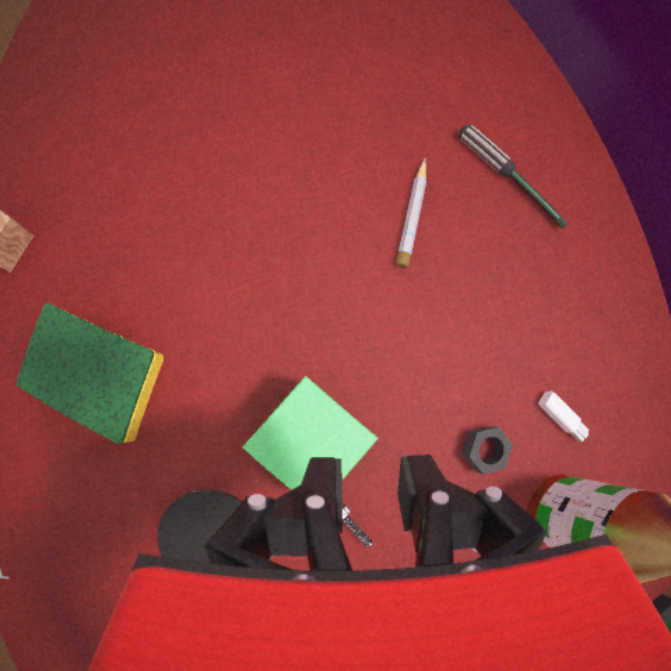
Need to align with the pencil: what's my horizontal and vertical correction in inches?
1.9 in right and 2.7 in up, then it's aligned.
The nut sideways from the fingers: how far in inches?
4.4 in right to line up with the nut.
What move do the gripper fingers need, in their own frame, to reach the bottle in inches?
6.3 in right, 3.0 in down and 0.9 in forward, gripper frame.
